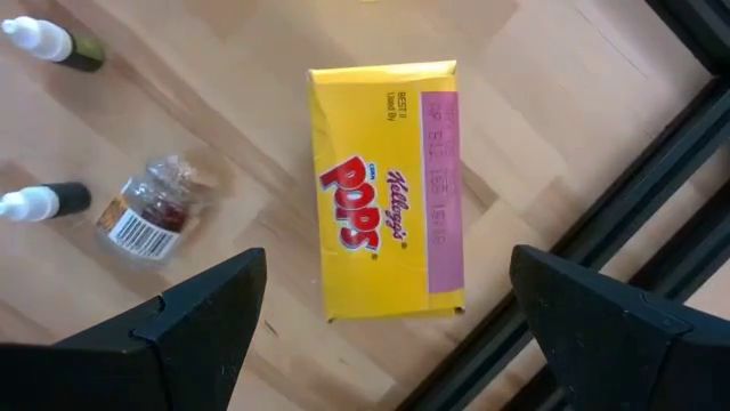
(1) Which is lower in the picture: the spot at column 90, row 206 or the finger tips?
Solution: The finger tips
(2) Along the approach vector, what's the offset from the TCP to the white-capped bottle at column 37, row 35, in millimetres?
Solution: 88
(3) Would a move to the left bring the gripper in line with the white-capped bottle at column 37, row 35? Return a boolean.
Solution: True
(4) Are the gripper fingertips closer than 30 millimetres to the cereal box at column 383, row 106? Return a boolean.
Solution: False
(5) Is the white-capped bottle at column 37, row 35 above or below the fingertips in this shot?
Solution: Above
